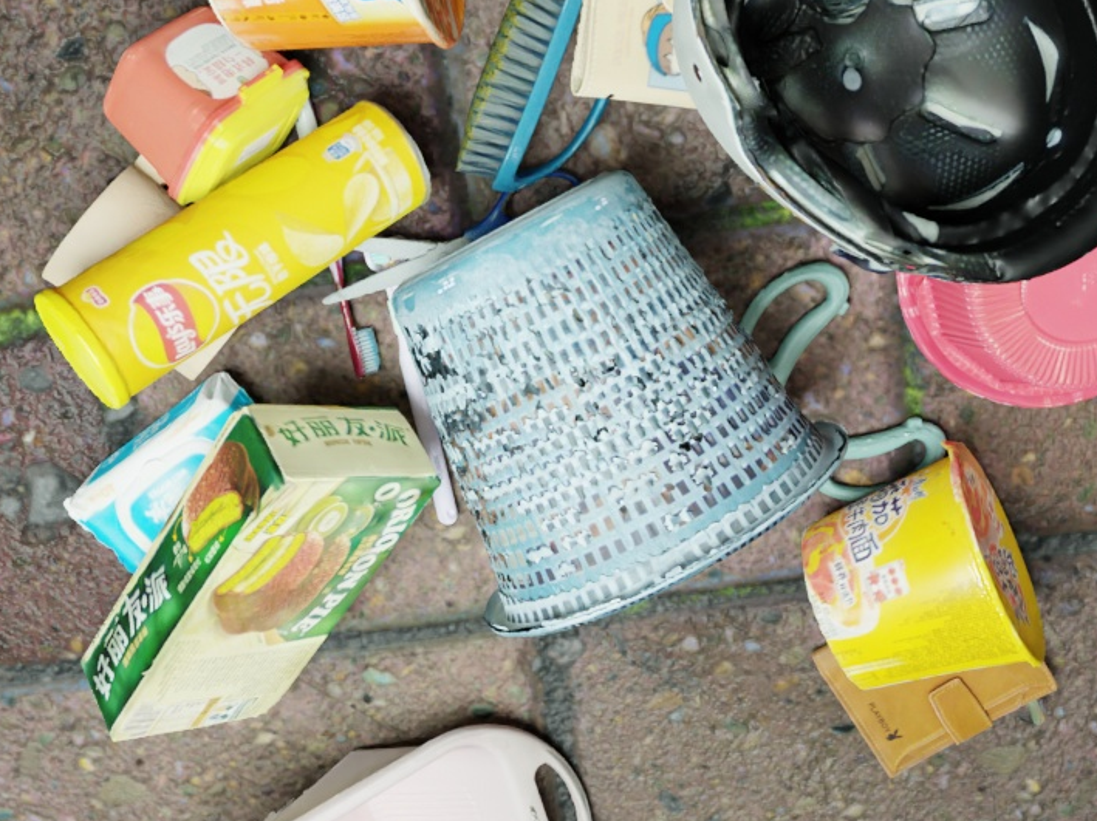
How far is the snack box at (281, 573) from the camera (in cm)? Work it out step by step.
Edges: (367, 407), (118, 740)
True size across the view ≈ 24.6 cm
Size in pixels = √((367 − 118)² + (740 − 407)²) = 416 px
Focal length ≈ 1420 px
Depth = focal length × true size / size in pixels = 1420 × 24.6 / 416 = 84.0 cm
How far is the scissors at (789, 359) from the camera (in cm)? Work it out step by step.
Edges: (765, 284), (869, 491)
True size across the view ≈ 14.6 cm
Size in pixels = √((869 − 765)² + (491 − 284)²) = 232 px
Depth = focal length × true size / size in pixels = 1420 × 14.6 / 232 = 89.4 cm
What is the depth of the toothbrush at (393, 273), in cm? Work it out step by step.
Edges: (447, 241), (440, 523)
True size across the view ≈ 17.6 cm
Size in pixels = √((447 − 440)² + (523 − 241)²) = 282 px
Depth = focal length × true size / size in pixels = 1420 × 17.6 / 282 = 88.6 cm
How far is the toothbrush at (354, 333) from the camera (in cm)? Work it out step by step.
Edges: (304, 104), (369, 374)
True size across the view ≈ 16.8 cm
Size in pixels = √((369 − 304)² + (374 − 104)²) = 278 px
Depth = focal length × true size / size in pixels = 1420 × 16.8 / 278 = 85.8 cm
